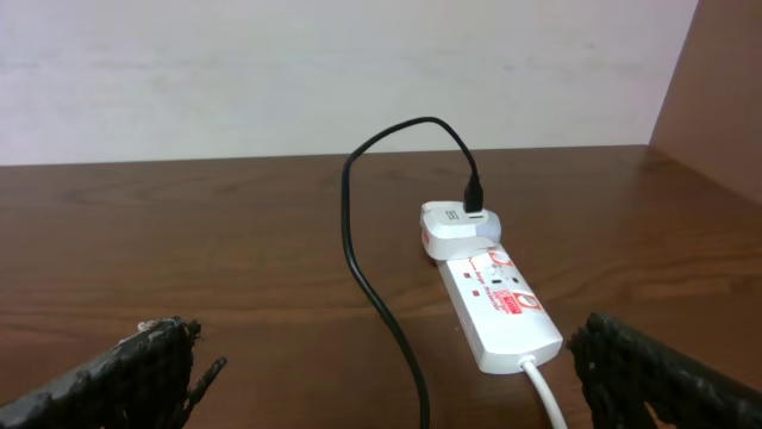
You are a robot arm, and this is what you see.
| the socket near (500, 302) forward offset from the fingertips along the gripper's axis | 17.9 centimeters |
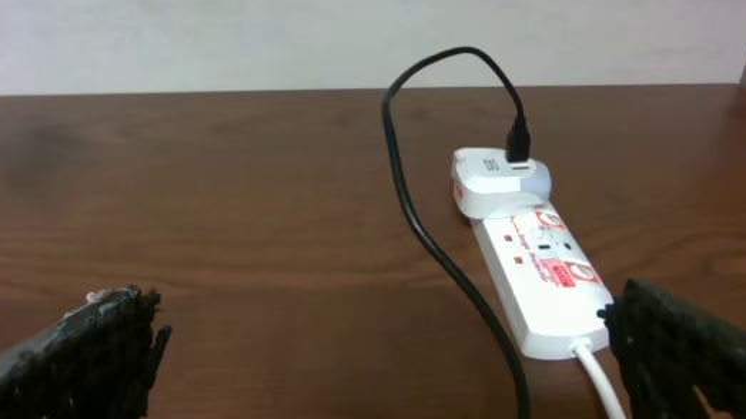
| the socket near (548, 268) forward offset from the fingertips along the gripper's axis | 17.6 centimeters |
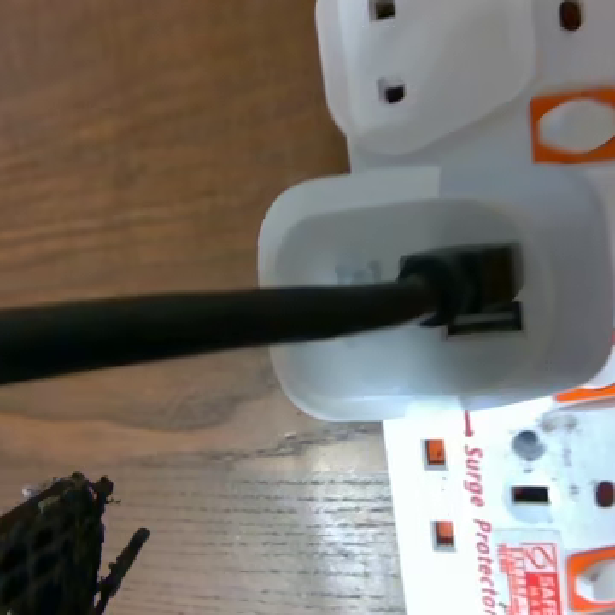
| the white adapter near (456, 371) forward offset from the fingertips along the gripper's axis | 1.5 centimeters |
